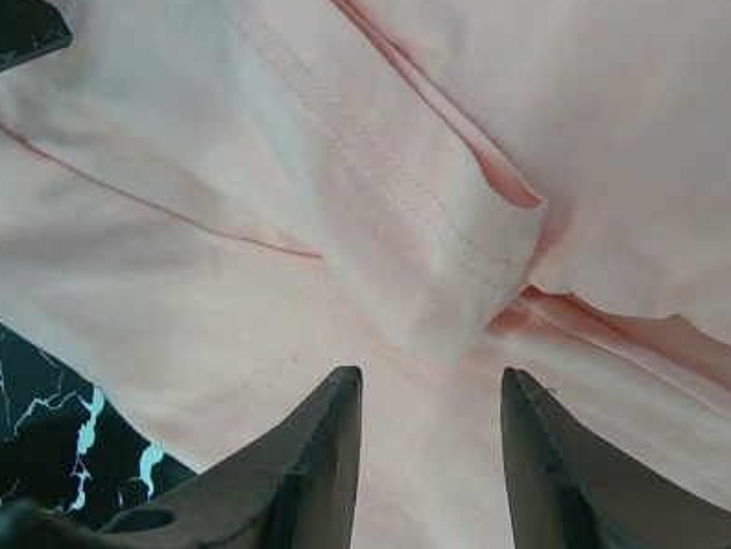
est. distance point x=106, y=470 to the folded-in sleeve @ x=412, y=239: 16.7 cm
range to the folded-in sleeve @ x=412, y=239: 20.0 cm
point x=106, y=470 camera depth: 28.7 cm
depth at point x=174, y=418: 25.1 cm
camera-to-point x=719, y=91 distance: 17.2 cm
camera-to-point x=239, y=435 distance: 24.1 cm
